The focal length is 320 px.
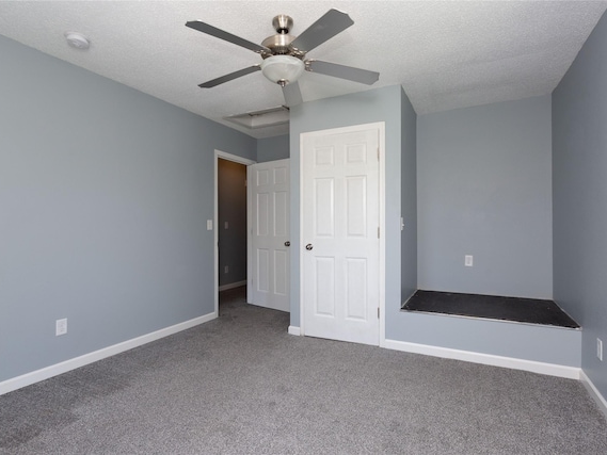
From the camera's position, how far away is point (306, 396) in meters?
2.18

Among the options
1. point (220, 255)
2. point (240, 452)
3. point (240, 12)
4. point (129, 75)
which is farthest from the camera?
point (220, 255)

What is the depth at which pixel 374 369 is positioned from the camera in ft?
8.51

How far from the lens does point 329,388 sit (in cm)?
229

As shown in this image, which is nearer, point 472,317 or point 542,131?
point 472,317

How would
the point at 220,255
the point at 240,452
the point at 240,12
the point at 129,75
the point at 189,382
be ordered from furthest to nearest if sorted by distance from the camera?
1. the point at 220,255
2. the point at 129,75
3. the point at 189,382
4. the point at 240,12
5. the point at 240,452

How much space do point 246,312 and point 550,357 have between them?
126 inches

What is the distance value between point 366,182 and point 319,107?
3.07 feet

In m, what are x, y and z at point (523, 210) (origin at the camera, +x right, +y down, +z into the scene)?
(2.33, -0.18, 3.40)

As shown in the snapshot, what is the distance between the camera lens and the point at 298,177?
135 inches

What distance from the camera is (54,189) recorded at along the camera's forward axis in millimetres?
2538

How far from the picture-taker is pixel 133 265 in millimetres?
3135

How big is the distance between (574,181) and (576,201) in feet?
0.58

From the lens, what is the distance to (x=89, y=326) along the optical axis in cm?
276

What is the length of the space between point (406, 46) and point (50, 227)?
2989mm

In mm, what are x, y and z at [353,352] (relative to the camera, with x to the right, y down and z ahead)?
(459, 1137, 2948)

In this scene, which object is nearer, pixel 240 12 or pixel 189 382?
pixel 240 12

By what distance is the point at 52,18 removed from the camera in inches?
81.8

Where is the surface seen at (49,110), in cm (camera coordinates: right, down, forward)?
(-193, -90, 251)

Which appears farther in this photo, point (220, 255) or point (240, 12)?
point (220, 255)

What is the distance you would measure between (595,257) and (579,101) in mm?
1211

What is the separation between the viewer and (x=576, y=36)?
220 centimetres

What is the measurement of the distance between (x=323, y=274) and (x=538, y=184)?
2421 mm
